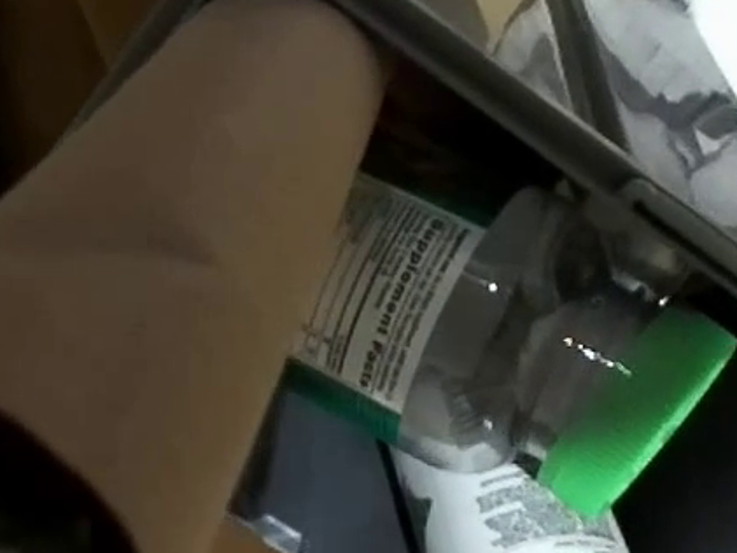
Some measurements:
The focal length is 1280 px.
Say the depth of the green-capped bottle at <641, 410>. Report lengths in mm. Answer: 318
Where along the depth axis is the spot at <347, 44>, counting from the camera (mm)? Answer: 271
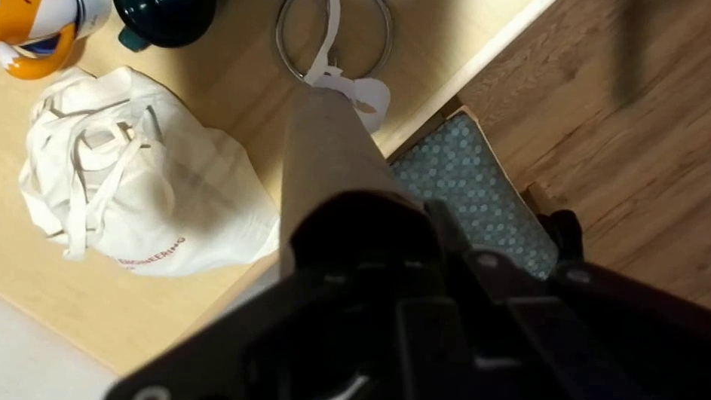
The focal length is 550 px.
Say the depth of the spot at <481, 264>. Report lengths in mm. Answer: 130
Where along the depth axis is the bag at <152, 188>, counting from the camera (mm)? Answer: 584
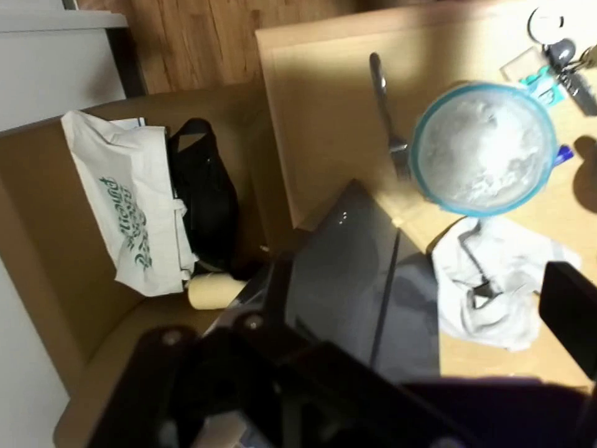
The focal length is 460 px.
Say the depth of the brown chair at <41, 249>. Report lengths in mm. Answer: 1053
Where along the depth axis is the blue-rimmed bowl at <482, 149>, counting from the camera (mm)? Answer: 520
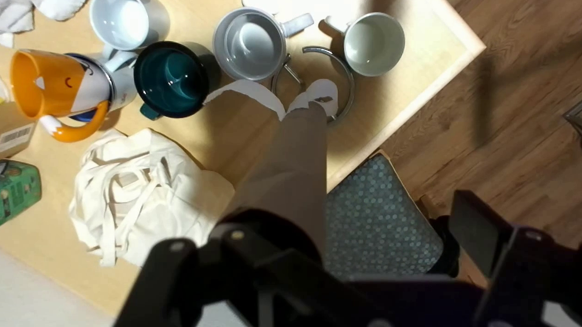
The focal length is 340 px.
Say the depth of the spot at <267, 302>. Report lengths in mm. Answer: 97
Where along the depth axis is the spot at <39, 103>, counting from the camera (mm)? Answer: 432
